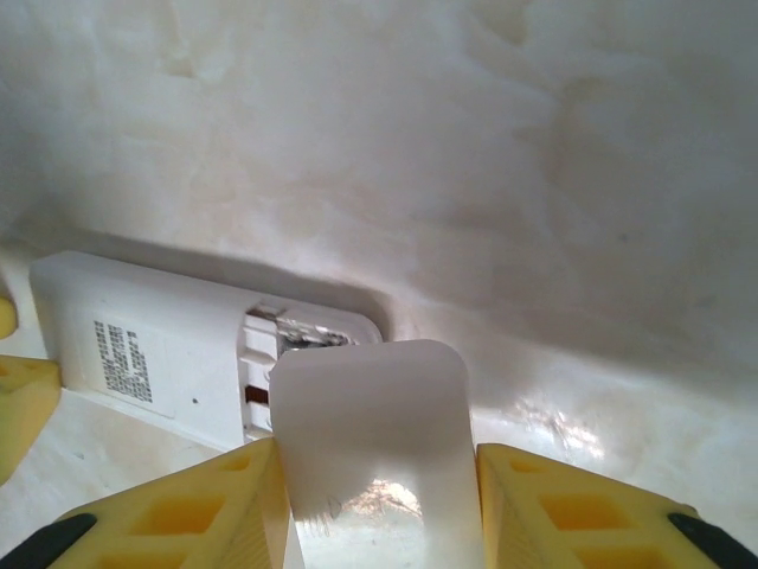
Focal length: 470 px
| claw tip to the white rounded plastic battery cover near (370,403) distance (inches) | 0.6 |
